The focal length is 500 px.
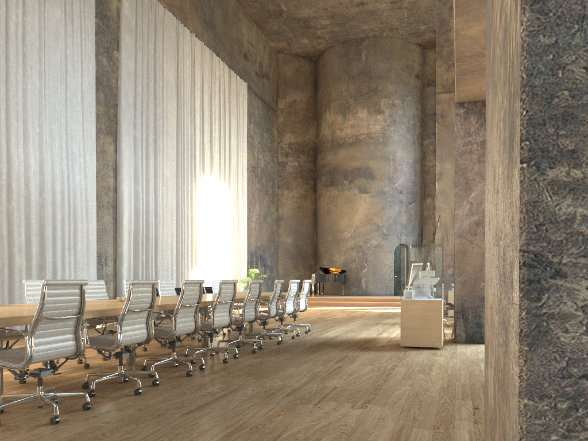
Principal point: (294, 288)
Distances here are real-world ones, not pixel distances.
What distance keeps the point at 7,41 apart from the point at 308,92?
54.8 ft

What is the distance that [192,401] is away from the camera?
4.22 metres

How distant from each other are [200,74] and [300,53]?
9007 millimetres

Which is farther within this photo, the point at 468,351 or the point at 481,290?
the point at 481,290

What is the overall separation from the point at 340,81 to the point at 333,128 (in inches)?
80.4

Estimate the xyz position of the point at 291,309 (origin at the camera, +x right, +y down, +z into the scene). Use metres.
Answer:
(-0.05, 0.37, 9.00)

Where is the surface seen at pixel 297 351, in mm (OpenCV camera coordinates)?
(45, 895, 7174)

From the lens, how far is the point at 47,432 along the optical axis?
11.1 ft

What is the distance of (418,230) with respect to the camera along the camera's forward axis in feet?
74.9

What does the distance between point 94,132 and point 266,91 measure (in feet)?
39.9

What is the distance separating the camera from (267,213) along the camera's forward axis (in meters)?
22.3

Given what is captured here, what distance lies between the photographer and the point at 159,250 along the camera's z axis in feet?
45.9

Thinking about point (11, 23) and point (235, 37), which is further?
point (235, 37)

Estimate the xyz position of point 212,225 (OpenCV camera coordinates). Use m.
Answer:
(-2.74, -2.12, 16.91)

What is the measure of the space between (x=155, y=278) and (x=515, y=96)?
44.6ft

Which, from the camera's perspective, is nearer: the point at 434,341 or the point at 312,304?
the point at 434,341

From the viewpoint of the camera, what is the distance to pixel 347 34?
21.7 meters

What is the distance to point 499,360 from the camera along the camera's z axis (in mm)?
1153

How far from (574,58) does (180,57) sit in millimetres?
15988

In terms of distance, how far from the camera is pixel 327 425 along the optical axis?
11.6 feet

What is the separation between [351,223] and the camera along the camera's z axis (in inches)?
877

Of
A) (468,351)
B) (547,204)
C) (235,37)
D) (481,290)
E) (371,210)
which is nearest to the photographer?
(547,204)

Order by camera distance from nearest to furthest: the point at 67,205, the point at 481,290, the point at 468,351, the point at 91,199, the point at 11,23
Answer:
1. the point at 468,351
2. the point at 481,290
3. the point at 11,23
4. the point at 67,205
5. the point at 91,199
